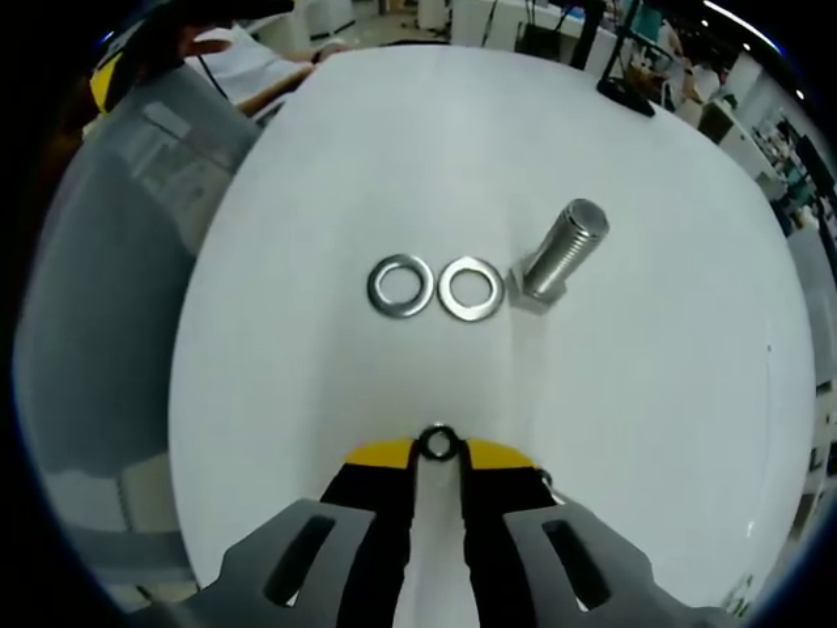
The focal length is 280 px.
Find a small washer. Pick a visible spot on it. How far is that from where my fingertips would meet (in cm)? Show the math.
Where the fingertips would meet: at (436, 446), depth: about 12.5 cm
Small washer: at (466, 313), depth: about 13.9 cm
Ahead = object depth - fingertip depth = 13.9 - 12.5 = 1.4 cm
Right of the fingertips: about 1.5 cm
Down from the fingertips: about -6.5 cm
Total distance = sqrt(ahead^2 + right^2 + down^2) = sqrt(1.4^2 + 1.5^2 + (-6.5)^2) = 6.8 cm
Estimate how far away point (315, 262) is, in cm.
15.1
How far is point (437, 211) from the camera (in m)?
0.16
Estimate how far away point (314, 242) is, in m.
0.15
